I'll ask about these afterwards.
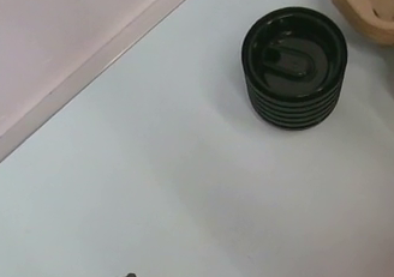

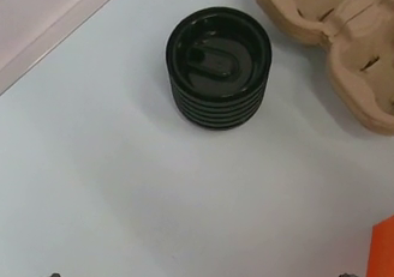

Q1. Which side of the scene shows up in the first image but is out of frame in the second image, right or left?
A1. left

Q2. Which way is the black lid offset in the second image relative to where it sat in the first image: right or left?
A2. left

